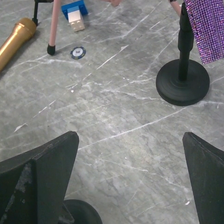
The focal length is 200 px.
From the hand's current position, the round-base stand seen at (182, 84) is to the right.
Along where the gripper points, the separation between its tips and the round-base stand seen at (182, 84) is 8.8 in.
